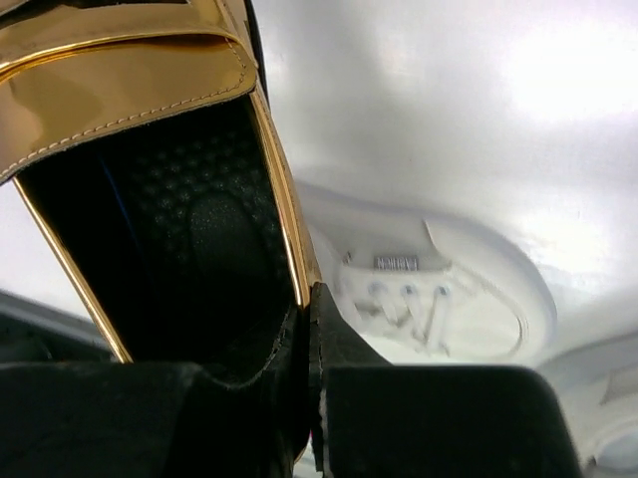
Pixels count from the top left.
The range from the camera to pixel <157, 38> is 4 in.
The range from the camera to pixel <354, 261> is 9 in.
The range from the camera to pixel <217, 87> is 4 in.
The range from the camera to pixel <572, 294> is 10 in.
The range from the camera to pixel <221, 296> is 7 in.
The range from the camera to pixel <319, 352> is 3 in.
